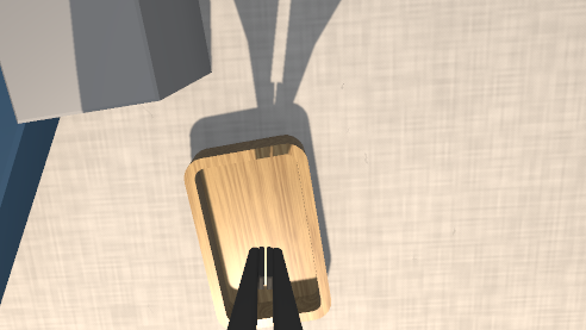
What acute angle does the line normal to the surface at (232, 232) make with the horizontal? about 90 degrees
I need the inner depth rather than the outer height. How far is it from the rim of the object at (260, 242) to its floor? about 1.4 cm
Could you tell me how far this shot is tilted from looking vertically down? about 16 degrees
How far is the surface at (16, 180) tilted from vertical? about 0 degrees
